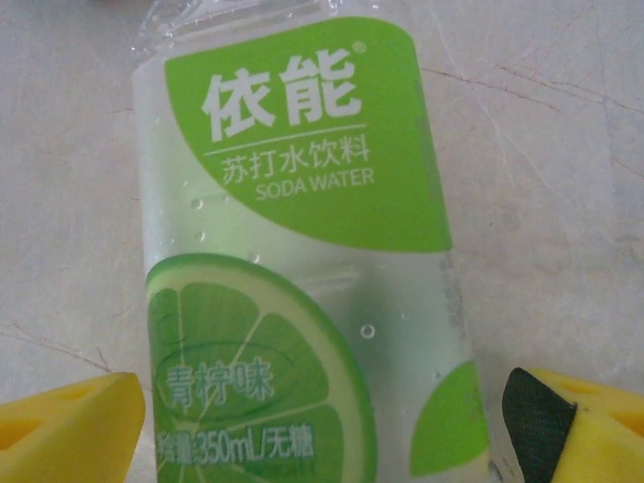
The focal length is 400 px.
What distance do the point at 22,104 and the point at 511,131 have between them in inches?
6.57

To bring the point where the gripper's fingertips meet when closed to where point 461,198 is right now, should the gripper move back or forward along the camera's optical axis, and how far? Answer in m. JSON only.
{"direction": "forward", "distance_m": 0.019}

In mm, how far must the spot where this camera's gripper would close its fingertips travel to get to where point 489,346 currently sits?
46

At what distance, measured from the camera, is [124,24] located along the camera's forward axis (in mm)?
141

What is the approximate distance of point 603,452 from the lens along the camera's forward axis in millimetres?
62

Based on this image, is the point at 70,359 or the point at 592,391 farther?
the point at 70,359

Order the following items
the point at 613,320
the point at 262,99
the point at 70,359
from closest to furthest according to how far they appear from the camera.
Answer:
1. the point at 262,99
2. the point at 613,320
3. the point at 70,359

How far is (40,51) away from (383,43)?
143 millimetres

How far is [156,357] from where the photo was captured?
0.206ft

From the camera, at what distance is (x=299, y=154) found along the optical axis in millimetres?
62

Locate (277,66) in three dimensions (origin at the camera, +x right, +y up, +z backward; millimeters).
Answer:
(-7, 29, -65)

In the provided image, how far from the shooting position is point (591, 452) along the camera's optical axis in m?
0.065

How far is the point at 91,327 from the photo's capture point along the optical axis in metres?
0.124

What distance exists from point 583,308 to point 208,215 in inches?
3.84

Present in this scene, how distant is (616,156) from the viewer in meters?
0.107

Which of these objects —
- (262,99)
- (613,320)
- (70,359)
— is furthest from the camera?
(70,359)

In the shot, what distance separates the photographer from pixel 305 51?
0.213ft

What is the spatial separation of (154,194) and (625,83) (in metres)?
0.127

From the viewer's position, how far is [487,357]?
10.4cm

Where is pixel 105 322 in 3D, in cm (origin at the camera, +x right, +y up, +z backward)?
(-6.6, -2.5, -12.3)

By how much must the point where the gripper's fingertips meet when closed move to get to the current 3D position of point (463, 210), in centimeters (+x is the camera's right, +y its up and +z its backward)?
(4.0, 4.4, -1.9)

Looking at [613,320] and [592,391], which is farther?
[613,320]

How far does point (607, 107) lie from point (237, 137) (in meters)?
0.107

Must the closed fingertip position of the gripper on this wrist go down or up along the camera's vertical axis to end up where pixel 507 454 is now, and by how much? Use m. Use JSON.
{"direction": "down", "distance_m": 0.019}

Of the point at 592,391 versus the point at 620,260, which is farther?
the point at 620,260

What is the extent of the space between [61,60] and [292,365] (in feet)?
0.494

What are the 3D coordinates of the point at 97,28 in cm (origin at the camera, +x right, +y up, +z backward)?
(-8.0, 7.8, -14.3)
